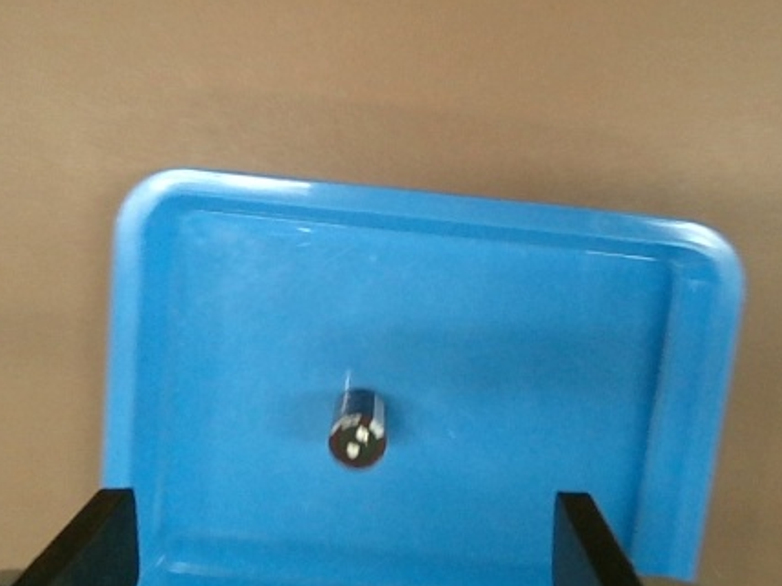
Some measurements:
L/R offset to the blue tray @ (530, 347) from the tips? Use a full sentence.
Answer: The side-to-side move that centers the gripper on the blue tray is 0.091 m to the right.
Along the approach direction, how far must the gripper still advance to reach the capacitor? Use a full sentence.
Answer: Counting only the direction the gripper points, the capacitor is ahead of the jaw tips by 0.195 m.
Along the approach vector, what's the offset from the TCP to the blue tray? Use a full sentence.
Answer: Projected onto the approach axis, the distance from the fingertips to the blue tray comes to 0.245 m.
